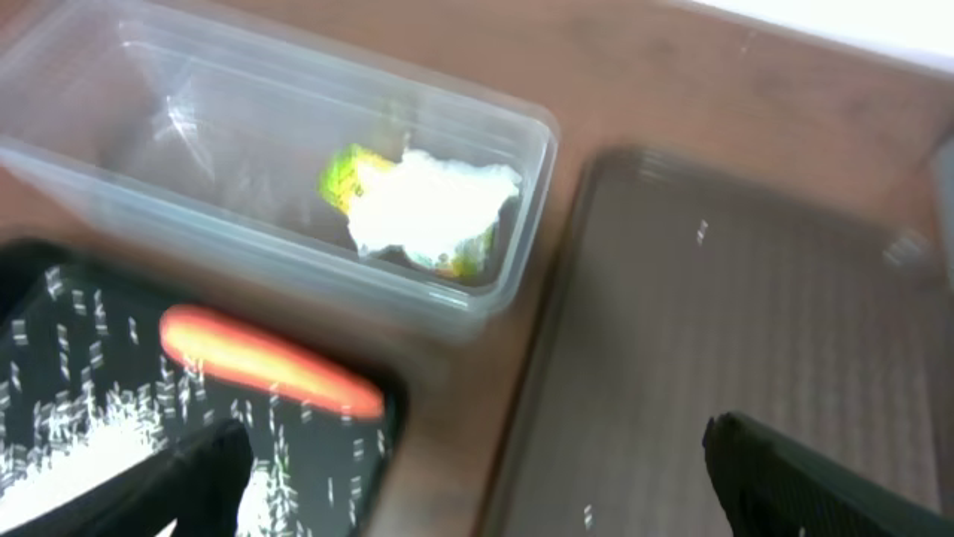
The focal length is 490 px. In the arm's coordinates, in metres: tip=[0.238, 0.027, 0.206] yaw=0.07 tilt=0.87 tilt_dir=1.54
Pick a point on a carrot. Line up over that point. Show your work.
Carrot: at (210, 342)
Where the gripper would land: (433, 467)
Gap right in the picture: about -0.134 m
Gap up in the picture: about 0.066 m
Picture right, in the arm's axes = (cos(yaw), sin(yaw)) = (cos(0.07), sin(0.07)) = (0.998, 0.070)
Picture up, in the arm's axes = (-sin(yaw), cos(yaw)) = (-0.070, 0.998)
Move = gap right * picture right + gap up * picture up = -0.134 * (0.998, 0.070) + 0.066 * (-0.070, 0.998) = (-0.138, 0.056) m
Goal = tip + move = (0.238, 0.027) + (-0.138, 0.056) = (0.100, 0.083) m
Length of the move = sqrt((-0.138)^2 + 0.056^2) = 0.149 m
Lined up before the move (within 0.02 m)? 0.149 >= 0.02, so no
